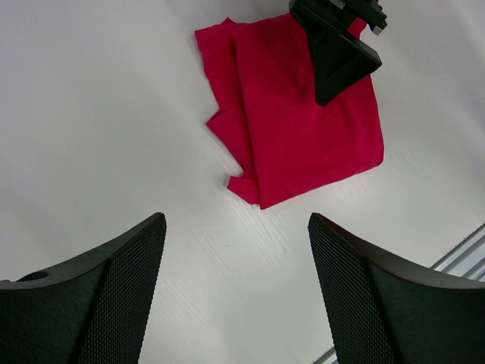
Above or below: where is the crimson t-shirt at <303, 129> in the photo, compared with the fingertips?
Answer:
In the photo, the crimson t-shirt at <303, 129> is above the fingertips.
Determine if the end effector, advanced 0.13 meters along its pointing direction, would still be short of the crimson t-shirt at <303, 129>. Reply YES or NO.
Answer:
YES
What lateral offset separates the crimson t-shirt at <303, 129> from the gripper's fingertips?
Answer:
It's 8.0 centimeters to the right.
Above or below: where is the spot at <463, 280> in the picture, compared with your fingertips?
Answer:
The spot at <463, 280> appears below the fingertips in the picture.
